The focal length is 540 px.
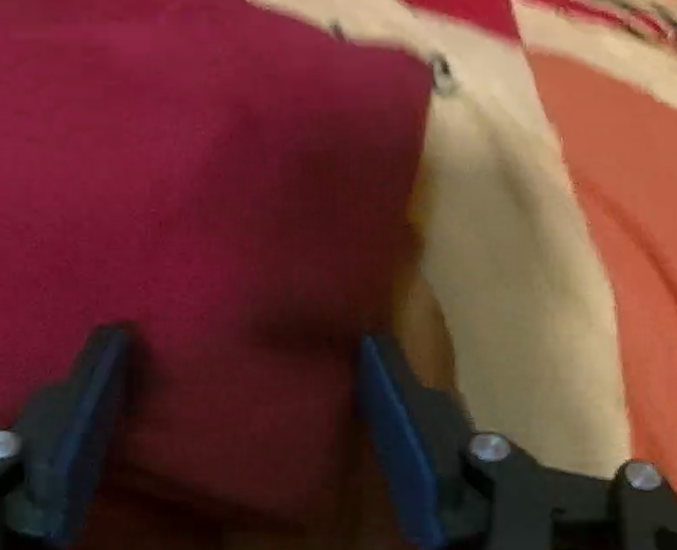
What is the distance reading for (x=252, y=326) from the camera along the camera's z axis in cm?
11.8

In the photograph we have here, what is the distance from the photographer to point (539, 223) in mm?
161

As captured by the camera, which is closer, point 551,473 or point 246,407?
point 551,473

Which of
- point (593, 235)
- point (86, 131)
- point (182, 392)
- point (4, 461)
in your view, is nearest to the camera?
point (4, 461)

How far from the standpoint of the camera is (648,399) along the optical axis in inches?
5.31

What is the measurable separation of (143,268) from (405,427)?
2.73 inches

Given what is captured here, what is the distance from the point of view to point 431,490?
0.079 meters

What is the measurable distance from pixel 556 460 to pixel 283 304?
82mm

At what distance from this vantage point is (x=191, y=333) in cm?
11.5

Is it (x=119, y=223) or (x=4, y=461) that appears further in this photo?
(x=119, y=223)

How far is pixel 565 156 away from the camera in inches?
6.99

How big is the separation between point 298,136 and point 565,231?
0.290 feet

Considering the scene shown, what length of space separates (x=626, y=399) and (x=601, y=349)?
0.053 ft

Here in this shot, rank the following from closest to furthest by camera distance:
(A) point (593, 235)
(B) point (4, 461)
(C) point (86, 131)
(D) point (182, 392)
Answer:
(B) point (4, 461), (D) point (182, 392), (C) point (86, 131), (A) point (593, 235)

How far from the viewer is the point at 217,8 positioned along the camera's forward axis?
6.93 inches

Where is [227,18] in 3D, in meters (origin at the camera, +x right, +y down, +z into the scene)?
(-0.037, -0.089, 0.170)

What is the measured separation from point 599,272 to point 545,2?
162 millimetres

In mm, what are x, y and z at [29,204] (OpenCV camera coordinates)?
(-79, -17, 122)

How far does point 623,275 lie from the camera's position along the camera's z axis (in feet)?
0.504

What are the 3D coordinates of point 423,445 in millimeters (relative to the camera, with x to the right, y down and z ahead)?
(15, 29, 87)

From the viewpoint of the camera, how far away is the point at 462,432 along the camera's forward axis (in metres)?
0.092

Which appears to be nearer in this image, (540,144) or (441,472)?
(441,472)

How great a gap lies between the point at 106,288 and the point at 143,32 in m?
0.094
